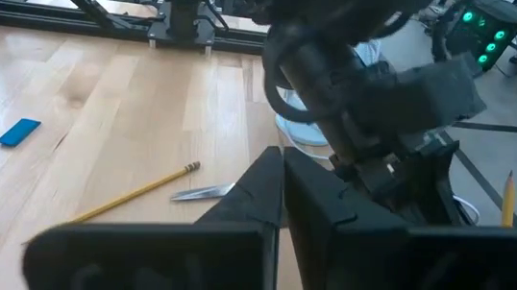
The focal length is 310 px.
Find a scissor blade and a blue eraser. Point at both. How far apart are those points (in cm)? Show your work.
Scissor blade: at (211, 192), depth ≈ 35.8 cm
Blue eraser: at (17, 132), depth ≈ 37.7 cm
Gap across the image ≈ 24.9 cm
Depth gap = 37.7 - 35.8 = 1.9 cm
Straight-line distance = sqrt(gap across the image^2 + depth gap^2) = sqrt(24.9^2 + 1.9^2) = 25.0 cm
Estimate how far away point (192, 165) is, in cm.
38.0
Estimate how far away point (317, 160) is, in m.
0.43
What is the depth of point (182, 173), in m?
0.37
